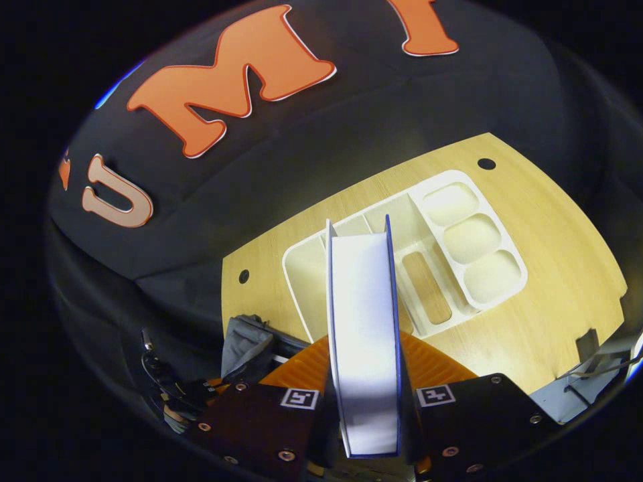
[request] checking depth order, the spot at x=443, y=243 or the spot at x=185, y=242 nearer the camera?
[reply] spot at x=443, y=243
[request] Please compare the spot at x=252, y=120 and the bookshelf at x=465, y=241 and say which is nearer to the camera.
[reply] bookshelf at x=465, y=241
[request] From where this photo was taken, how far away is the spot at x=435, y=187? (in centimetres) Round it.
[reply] 27
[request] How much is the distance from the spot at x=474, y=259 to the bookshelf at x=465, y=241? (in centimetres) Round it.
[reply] 3
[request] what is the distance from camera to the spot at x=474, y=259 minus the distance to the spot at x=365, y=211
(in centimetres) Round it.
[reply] -9
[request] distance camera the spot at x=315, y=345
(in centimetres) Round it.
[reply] 12
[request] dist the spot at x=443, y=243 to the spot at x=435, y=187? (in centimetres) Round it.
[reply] 10
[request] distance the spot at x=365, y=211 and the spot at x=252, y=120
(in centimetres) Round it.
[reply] 30
